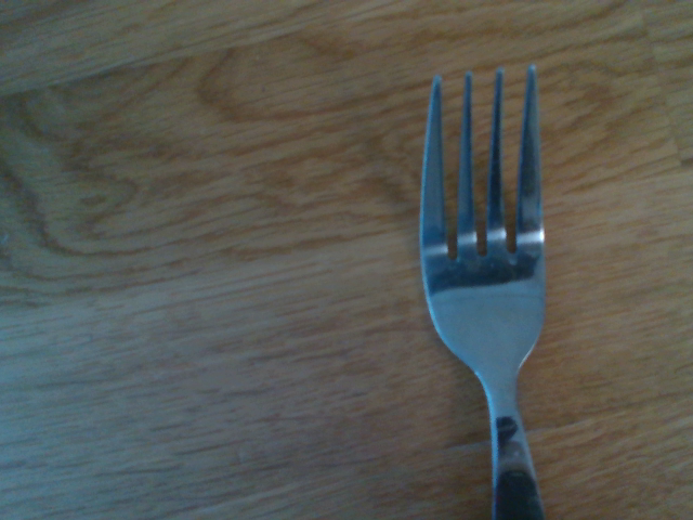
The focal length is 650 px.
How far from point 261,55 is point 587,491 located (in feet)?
0.44

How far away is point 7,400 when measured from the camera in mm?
165

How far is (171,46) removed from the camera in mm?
172

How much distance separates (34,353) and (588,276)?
13.9 cm

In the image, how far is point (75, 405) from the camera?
6.48 inches

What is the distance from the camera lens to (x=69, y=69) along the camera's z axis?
0.17 metres

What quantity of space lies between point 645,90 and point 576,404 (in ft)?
0.26

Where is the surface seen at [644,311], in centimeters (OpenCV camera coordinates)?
(7.3, 1.4, 16.2)

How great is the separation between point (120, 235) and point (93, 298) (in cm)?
1.7

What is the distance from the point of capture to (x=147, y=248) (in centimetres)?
16.8

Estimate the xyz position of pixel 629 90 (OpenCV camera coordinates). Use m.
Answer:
(0.071, -0.041, 0.167)

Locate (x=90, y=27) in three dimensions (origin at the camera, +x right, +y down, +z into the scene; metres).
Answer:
(-0.067, -0.059, 0.173)

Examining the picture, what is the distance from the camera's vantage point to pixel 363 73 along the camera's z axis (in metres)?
0.17

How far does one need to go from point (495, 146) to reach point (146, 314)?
0.10 metres

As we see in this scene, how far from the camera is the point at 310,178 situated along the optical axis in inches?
6.61

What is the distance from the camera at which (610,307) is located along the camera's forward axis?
0.532 ft

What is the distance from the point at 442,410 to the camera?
6.34 inches

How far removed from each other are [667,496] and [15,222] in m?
0.17
